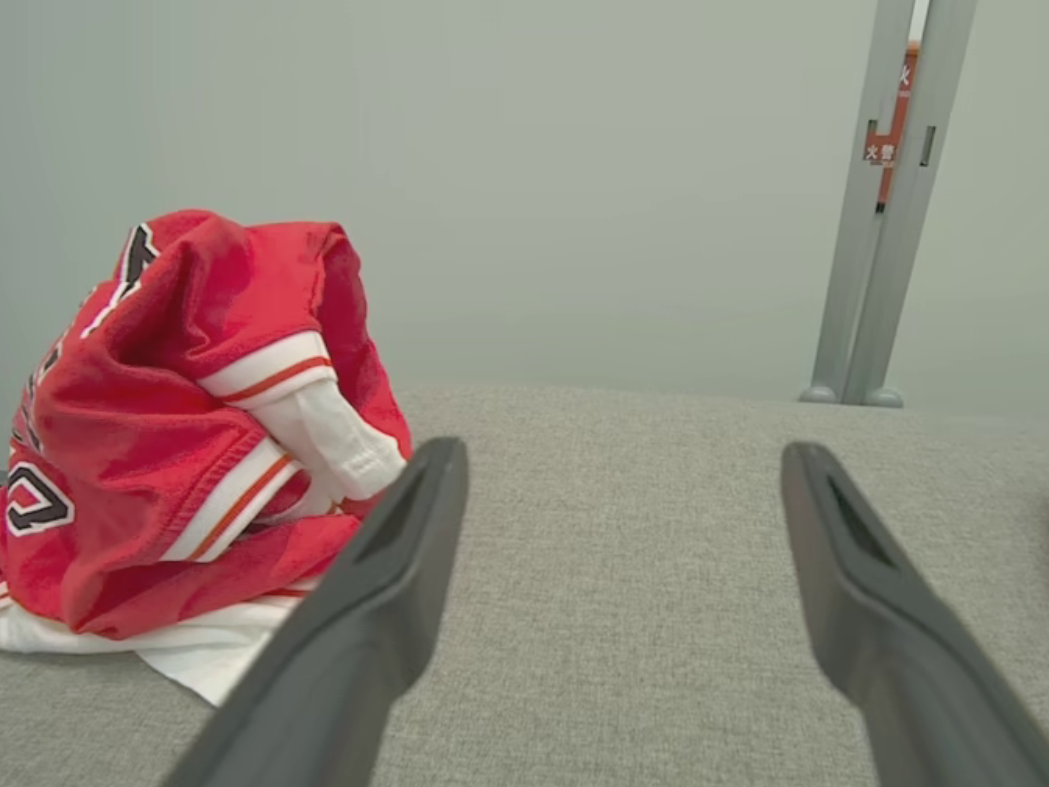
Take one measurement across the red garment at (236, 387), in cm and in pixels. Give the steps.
Actual size ≈ 18.1 cm
Edges: (73, 630), (342, 231)
Size in pixels = √((342 - 73)² + (630 - 231)²) = 481 px
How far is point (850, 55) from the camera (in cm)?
65.1
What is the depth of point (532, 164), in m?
0.707
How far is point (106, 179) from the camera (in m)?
0.728
